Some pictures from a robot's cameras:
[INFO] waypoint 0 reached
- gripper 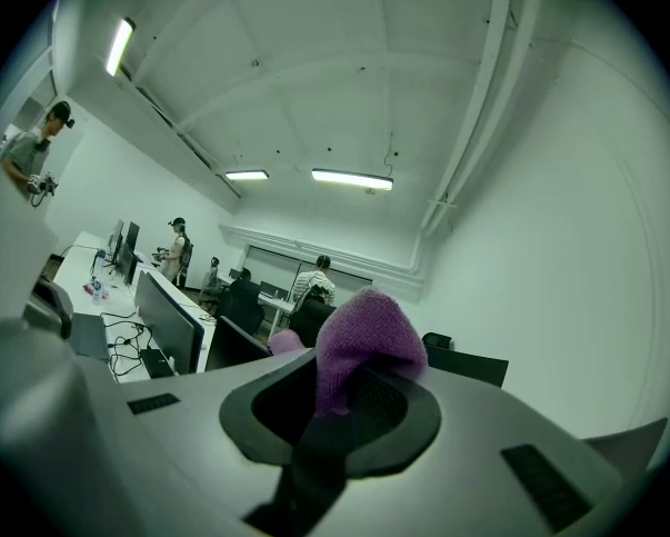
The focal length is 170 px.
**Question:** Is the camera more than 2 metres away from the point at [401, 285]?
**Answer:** Yes.

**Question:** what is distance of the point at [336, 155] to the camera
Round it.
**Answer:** 2.6 metres.

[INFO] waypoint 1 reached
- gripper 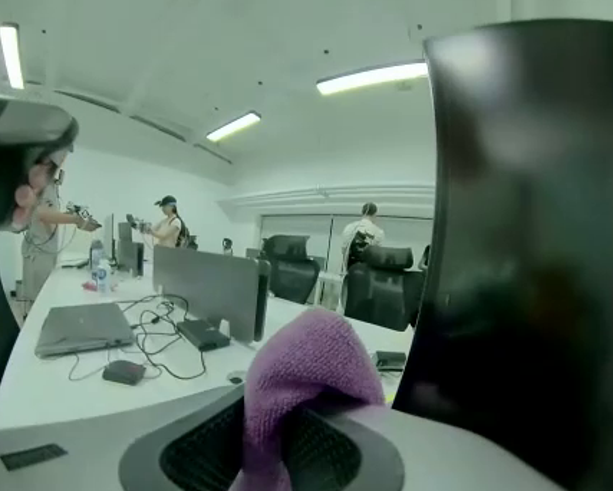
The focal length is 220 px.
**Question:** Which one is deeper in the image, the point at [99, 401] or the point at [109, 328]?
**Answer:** The point at [109, 328].

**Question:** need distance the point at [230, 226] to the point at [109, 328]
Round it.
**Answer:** 5.2 metres.

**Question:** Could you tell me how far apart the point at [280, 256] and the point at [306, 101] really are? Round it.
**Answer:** 3.0 metres.

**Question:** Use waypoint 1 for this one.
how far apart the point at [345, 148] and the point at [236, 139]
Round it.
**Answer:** 2.5 metres.

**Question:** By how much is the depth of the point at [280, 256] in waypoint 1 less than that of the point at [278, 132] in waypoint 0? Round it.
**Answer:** 0.9 metres.

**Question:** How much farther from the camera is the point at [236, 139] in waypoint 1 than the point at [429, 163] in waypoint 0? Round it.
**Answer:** 2.5 metres.

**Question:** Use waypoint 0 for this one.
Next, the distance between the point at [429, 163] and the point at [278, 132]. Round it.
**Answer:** 2.5 metres.

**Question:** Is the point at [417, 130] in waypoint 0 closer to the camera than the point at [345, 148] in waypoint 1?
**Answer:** Yes.

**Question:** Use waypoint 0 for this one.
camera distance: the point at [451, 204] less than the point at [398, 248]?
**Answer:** Yes.

